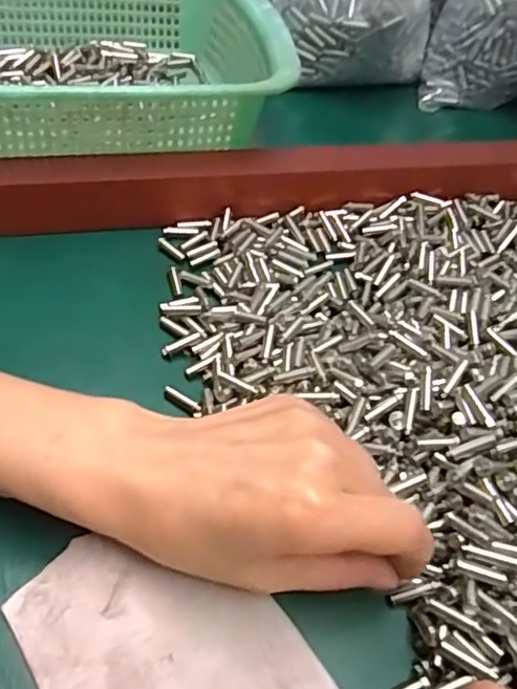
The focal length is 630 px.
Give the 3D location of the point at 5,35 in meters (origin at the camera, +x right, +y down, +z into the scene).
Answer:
(-0.199, -0.243, 0.473)

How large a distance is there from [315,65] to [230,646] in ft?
1.379

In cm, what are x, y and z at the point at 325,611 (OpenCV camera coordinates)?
(3.0, 12.0, 29.8)

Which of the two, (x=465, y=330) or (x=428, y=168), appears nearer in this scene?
(x=465, y=330)

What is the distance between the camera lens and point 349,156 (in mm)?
396

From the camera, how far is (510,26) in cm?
47.3

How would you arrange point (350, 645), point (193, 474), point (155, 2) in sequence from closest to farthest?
point (193, 474), point (350, 645), point (155, 2)

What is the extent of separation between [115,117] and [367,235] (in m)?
0.167

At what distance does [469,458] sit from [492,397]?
0.037 metres

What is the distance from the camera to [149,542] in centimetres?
23.4

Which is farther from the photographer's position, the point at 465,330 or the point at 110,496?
the point at 465,330

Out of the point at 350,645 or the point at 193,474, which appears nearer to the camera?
the point at 193,474

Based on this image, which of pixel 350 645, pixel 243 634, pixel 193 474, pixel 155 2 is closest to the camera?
pixel 193 474

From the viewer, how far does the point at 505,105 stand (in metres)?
0.535

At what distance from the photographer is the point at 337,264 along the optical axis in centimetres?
38.4

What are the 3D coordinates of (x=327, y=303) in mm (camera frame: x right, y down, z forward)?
(38, -24, 356)

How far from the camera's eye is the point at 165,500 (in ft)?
0.735

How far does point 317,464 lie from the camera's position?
8.62 inches

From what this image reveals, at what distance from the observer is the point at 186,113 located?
359 millimetres

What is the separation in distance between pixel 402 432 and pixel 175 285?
0.492 ft

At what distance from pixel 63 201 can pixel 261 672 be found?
0.260 m

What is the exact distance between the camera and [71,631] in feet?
0.793

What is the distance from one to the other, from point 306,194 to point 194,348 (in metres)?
0.138
